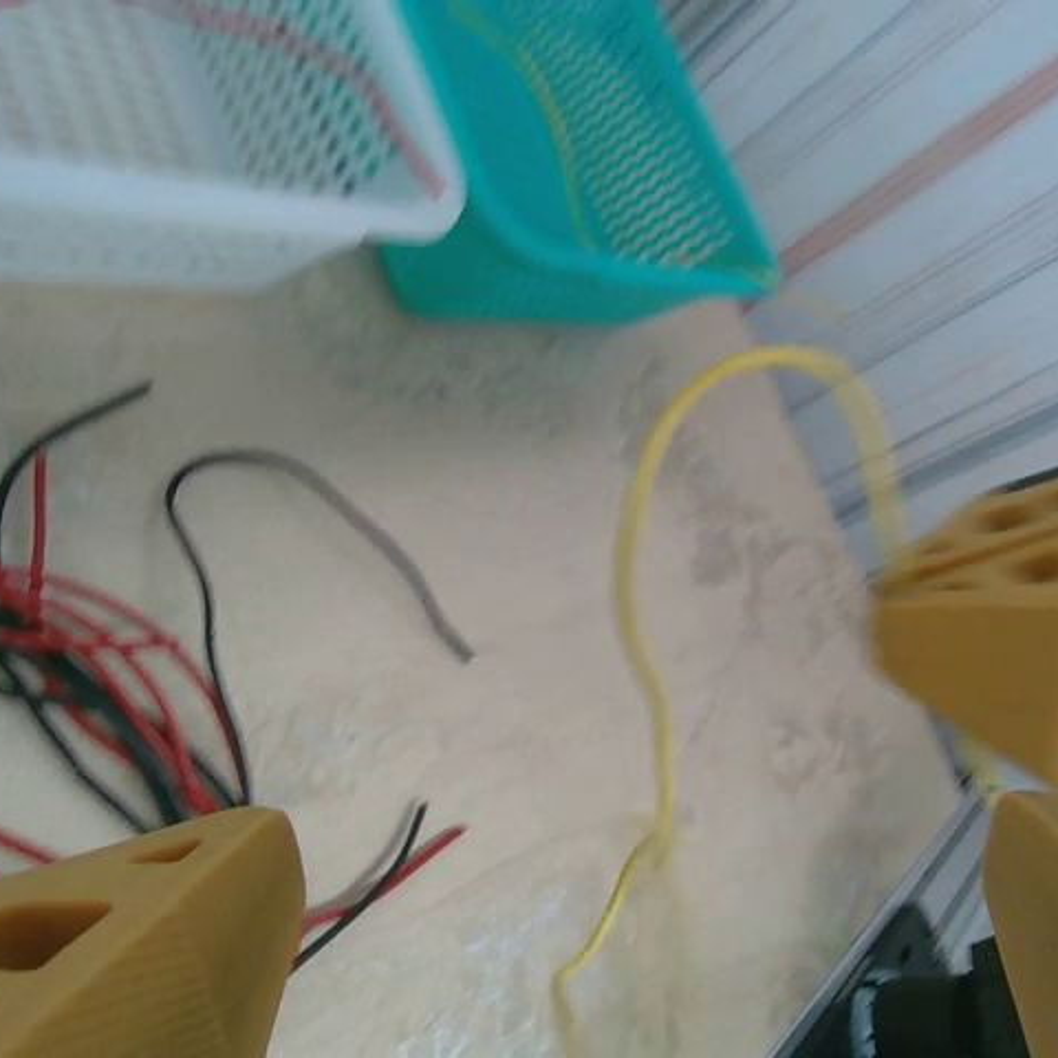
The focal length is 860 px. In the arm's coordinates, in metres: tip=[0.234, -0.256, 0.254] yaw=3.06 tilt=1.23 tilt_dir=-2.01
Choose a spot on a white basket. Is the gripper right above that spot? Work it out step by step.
White basket: pixel (124, 142)
Going straight down, the gripper lands at: (13, 1012)
Gap right in the image ≈ -0.085 m (as if seen from straight overhead; perspective puts the point's pixel right of the landing spot)
Gap up in the image ≈ 0.314 m
Image right, in the arm's axes = (cos(yaw), sin(yaw)) = (cos(3.06), sin(3.06)) = (-0.997, 0.082)
Image up, in the arm's axes = (-sin(yaw), cos(yaw)) = (-0.082, -0.997)
Move = gap right * image right + gap up * image up = -0.085 * (-0.997, 0.082) + 0.314 * (-0.082, -0.997) = (0.059, -0.320) m
Goal = tip + move = (0.234, -0.256) + (0.059, -0.320) = (0.293, -0.576) m
Distance to move = sqrt(0.059^2 + (-0.320)^2) = 0.325 m
Lined up (within 0.02 m)? 0.325 >= 0.02, so no
